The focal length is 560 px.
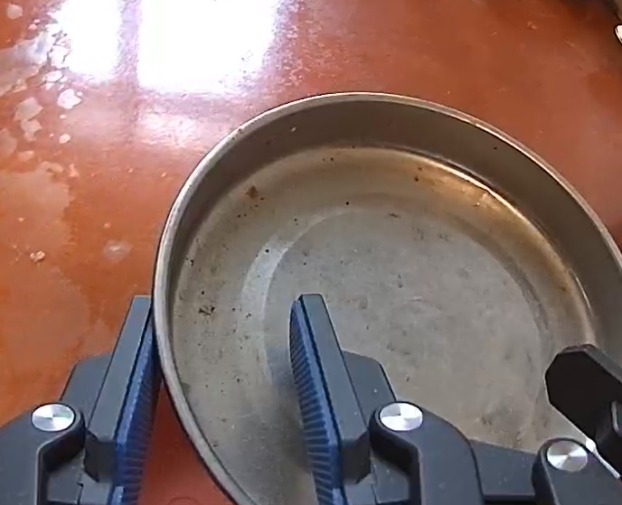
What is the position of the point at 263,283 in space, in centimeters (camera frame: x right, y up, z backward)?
(-1.2, -0.8, -14.3)

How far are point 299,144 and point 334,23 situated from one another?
25.8 centimetres

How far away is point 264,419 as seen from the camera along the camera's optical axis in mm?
123

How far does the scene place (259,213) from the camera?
0.500 ft

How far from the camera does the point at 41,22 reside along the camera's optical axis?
0.996 ft

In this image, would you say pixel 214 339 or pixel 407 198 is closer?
pixel 214 339

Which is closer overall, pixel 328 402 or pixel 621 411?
pixel 328 402

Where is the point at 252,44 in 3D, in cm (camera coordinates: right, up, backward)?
(-3.6, 13.5, -34.2)

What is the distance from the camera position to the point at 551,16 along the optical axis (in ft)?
1.639

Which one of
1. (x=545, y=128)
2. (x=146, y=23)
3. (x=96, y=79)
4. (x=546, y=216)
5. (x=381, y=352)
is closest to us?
(x=381, y=352)

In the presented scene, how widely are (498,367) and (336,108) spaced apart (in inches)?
3.49

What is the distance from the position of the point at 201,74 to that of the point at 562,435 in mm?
273

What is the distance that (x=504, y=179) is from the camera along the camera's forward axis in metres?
0.172

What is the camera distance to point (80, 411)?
0.080 meters

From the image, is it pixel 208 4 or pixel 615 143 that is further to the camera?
pixel 615 143

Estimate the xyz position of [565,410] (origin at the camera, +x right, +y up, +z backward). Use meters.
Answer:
(0.066, -0.042, -0.128)

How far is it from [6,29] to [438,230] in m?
0.295

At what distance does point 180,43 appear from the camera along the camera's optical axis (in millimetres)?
324

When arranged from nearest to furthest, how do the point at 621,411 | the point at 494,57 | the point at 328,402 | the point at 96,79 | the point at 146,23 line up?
the point at 328,402
the point at 621,411
the point at 96,79
the point at 146,23
the point at 494,57

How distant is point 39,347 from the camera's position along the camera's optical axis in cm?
20.4

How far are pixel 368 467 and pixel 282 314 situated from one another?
65 millimetres

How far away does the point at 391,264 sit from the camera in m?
0.157

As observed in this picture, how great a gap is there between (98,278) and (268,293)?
0.117m
